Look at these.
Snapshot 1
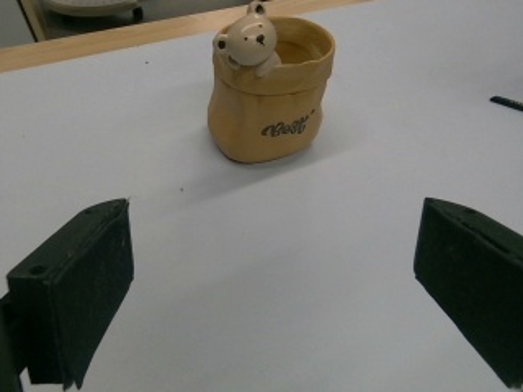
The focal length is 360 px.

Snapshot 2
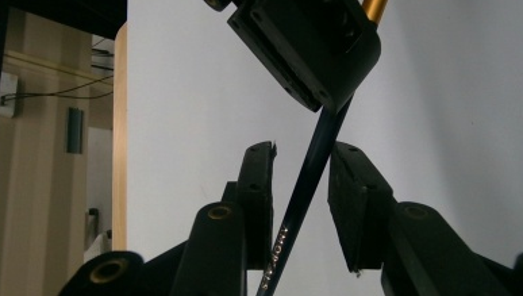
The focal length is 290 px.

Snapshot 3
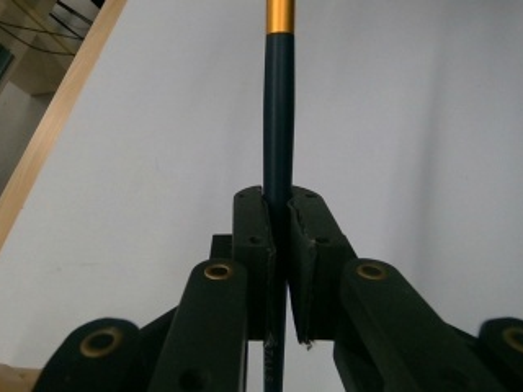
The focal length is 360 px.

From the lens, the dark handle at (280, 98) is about 7.9 cm away.
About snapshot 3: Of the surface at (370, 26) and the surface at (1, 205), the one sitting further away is the surface at (1, 205).
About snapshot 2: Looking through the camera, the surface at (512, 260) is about 13.0 cm away.
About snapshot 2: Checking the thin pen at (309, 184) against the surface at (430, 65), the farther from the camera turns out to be the surface at (430, 65).
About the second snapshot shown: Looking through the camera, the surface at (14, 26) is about 126.8 cm away.
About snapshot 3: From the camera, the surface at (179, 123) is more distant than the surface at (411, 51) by 6.6 cm.
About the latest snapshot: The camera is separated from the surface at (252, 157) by 26.0 cm.
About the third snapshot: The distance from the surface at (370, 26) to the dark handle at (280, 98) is 22.9 cm.
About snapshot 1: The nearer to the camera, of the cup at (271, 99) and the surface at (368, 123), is the cup at (271, 99).
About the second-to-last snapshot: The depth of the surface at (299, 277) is 20.7 cm.
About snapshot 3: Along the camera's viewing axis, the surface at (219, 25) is 34.6 cm out.
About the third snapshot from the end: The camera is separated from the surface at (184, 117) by 29.3 cm.
